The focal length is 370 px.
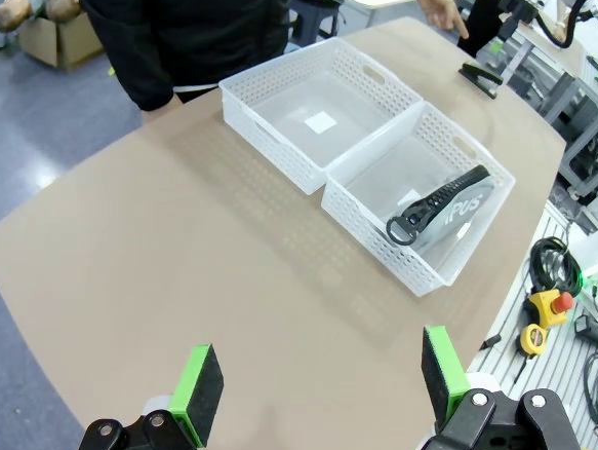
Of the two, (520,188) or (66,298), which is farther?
(520,188)

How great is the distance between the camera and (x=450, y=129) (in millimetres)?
609

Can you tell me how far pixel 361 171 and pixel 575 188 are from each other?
247.7cm

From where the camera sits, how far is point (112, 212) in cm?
45.9

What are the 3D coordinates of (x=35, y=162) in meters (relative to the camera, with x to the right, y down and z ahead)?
(-1.281, -0.316, 1.478)

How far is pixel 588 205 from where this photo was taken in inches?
85.50

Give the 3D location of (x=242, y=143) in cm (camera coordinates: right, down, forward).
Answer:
(-8.8, -12.8, 56.8)

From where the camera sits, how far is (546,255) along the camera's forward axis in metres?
0.764

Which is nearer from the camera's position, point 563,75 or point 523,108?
point 523,108

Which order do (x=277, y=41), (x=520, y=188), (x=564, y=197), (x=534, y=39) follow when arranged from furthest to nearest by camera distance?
1. (x=564, y=197)
2. (x=534, y=39)
3. (x=277, y=41)
4. (x=520, y=188)

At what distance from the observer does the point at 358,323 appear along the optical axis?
0.459 meters

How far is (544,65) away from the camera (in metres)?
2.896

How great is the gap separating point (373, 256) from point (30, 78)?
237.0cm

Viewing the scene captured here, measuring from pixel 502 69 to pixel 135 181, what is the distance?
10.712ft

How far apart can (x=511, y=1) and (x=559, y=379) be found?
86.7cm

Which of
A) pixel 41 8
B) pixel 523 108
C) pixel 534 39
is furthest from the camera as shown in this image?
pixel 41 8

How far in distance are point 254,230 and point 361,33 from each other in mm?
632

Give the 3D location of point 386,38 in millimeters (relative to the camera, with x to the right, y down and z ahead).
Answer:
(225, -479, 858)

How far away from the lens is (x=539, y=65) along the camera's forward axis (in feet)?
9.485

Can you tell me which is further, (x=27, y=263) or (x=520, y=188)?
(x=520, y=188)

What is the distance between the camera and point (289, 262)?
48.2cm

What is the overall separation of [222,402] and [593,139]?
116.44 inches

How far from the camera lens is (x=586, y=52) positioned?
68.70 inches
